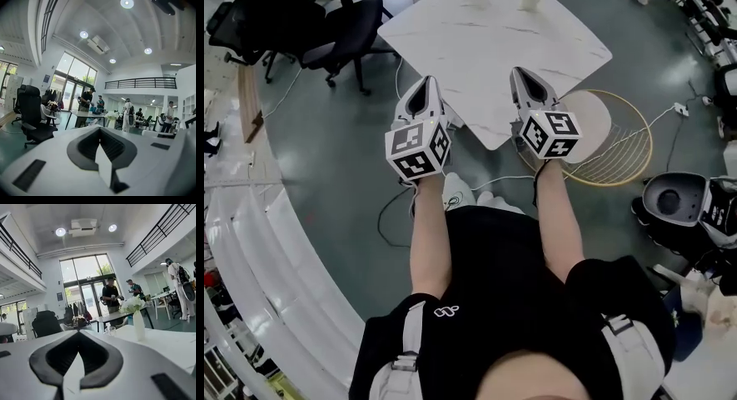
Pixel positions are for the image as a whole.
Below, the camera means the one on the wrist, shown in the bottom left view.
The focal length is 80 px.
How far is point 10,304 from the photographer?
2.968 meters

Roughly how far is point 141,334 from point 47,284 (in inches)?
175.64

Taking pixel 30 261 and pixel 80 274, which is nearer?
pixel 30 261

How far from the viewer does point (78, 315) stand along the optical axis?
382.7 cm

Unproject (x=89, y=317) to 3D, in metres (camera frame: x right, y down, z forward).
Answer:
(-0.417, 0.808, 3.968)

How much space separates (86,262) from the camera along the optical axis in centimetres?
456.5

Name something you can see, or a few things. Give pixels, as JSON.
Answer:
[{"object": "small clear cup", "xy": [110, 330]}]

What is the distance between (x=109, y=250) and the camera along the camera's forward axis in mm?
4731

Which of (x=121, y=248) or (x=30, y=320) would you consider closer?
(x=30, y=320)

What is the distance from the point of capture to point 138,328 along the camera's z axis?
50.4cm

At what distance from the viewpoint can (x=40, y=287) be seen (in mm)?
2868

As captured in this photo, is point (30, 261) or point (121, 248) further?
point (121, 248)

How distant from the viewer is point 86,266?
4532mm

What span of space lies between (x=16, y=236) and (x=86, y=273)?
13.238 ft

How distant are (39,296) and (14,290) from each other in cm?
136.9

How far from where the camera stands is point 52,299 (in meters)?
3.597

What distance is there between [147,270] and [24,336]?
8.907 meters

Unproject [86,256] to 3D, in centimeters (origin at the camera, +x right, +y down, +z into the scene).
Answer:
(-62.6, -304.1, 458.1)
